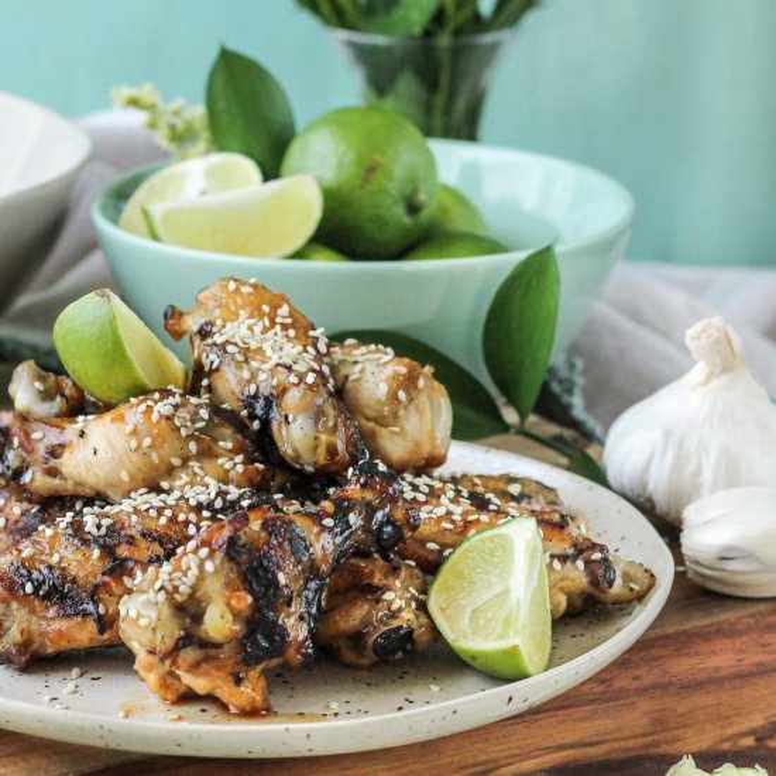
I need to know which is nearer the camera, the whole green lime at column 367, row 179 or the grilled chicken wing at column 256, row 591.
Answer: the grilled chicken wing
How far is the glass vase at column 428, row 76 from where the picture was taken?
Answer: 84.0 cm
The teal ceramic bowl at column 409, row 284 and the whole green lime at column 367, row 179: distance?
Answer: 4.8 cm
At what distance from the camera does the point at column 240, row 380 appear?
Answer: 56.1 cm
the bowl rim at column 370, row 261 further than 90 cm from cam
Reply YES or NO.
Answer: NO
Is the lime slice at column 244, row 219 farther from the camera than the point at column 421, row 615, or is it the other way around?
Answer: the lime slice at column 244, row 219
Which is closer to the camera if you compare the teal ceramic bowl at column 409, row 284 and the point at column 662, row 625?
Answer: the point at column 662, row 625
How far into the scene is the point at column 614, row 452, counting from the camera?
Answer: 64.8 cm
